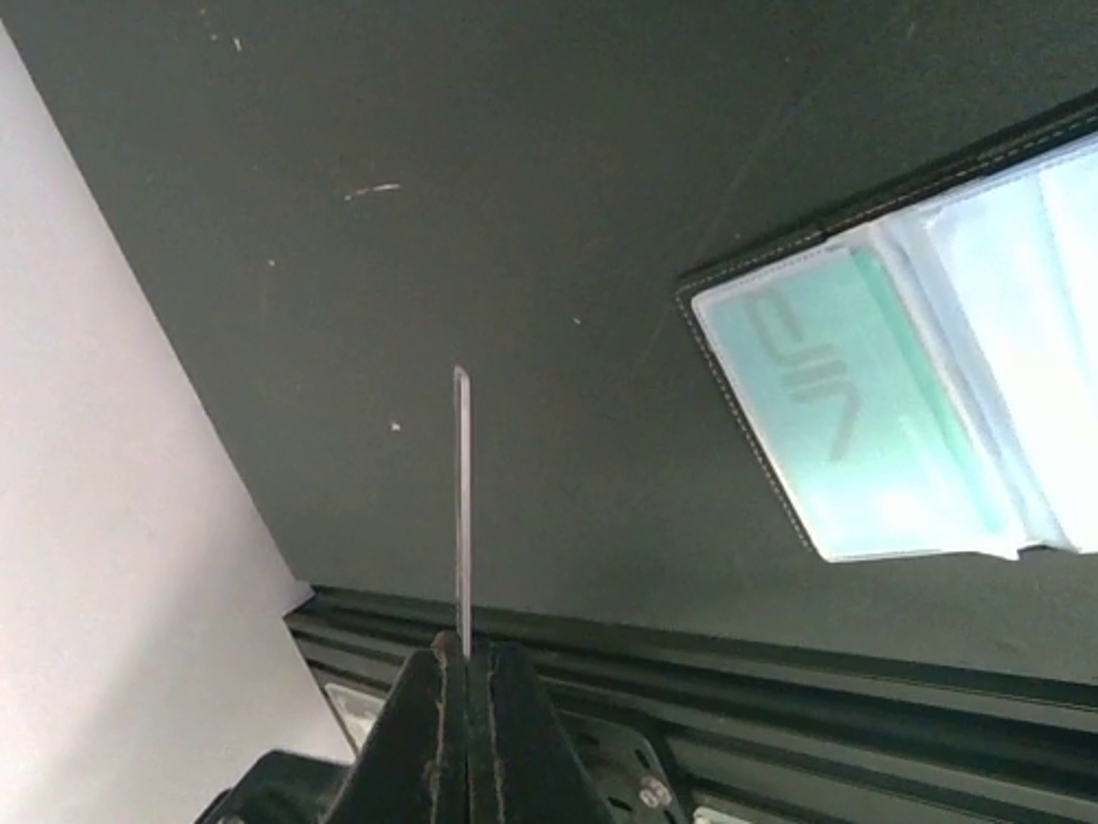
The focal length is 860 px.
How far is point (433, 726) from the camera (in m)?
0.070
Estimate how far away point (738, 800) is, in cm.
37.5
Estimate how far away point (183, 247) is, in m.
0.546
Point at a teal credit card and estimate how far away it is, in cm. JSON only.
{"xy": [877, 458], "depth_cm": 23.9}
